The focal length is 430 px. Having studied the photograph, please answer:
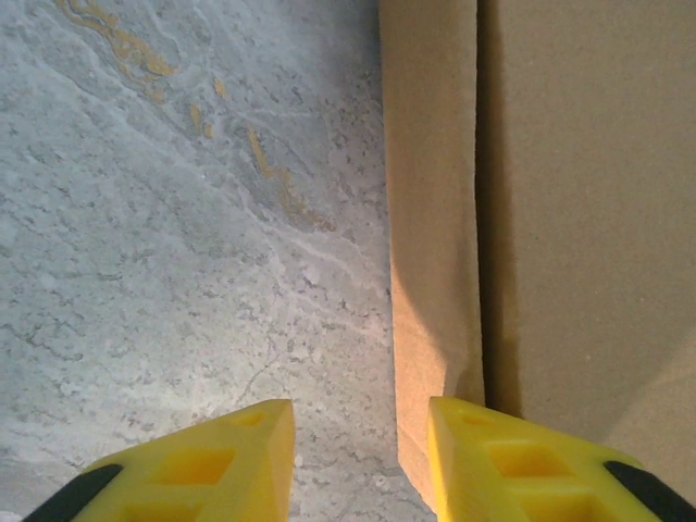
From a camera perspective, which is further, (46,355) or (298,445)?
(298,445)

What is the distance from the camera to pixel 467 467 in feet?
0.208

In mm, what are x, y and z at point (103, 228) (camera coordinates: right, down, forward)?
(-58, -8, 98)

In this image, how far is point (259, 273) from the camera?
111mm

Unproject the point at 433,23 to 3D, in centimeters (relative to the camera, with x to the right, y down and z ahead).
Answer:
(1.7, -5.2, 9.2)

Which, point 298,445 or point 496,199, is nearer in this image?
point 496,199

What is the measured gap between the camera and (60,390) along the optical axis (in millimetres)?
98

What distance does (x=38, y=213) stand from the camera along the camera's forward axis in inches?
3.68

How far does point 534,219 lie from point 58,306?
0.357 ft

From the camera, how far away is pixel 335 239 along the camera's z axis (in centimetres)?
11.8

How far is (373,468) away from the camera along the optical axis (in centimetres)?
12.7

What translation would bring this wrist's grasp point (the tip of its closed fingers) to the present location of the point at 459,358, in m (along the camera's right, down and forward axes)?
(0.022, -0.014, 0.002)

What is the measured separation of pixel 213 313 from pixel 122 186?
0.037m

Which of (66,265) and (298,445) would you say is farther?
(298,445)

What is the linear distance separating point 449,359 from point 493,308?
0.015 m

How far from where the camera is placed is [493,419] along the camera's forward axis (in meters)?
0.077

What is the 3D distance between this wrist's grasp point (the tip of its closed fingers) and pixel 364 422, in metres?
0.034

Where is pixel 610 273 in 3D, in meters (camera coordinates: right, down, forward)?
(0.061, 0.003, 0.101)

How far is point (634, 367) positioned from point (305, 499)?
3.74 inches

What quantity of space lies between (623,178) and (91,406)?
5.41 inches

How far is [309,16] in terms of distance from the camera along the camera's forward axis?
110 millimetres

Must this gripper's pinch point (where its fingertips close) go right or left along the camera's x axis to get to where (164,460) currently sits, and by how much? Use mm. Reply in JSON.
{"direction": "left", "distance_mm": 31}

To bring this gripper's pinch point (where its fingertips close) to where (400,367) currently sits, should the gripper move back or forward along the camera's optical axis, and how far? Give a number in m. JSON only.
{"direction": "forward", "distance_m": 0.025}

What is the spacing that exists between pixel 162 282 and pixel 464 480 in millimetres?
80

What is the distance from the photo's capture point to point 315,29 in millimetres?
111
